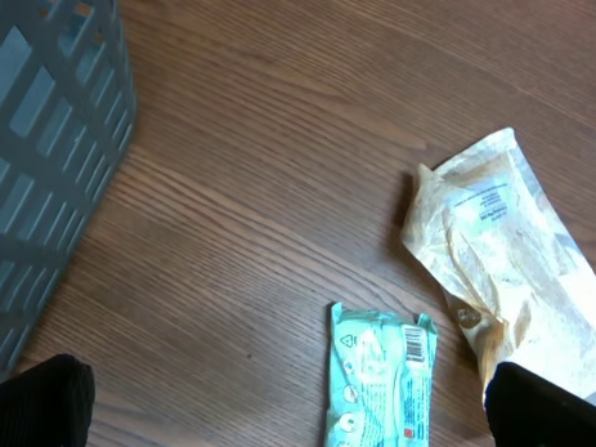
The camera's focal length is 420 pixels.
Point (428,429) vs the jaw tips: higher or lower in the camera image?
Point (428,429) is lower in the camera image.

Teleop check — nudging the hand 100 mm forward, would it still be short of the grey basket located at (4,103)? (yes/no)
No.

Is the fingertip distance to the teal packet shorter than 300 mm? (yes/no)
Yes.

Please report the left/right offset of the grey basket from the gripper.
It comes to 95 mm left.

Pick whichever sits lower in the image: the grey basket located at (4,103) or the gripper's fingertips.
In the image, the gripper's fingertips appear lower than the grey basket located at (4,103).

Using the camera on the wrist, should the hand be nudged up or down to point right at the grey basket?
Move up in the image.

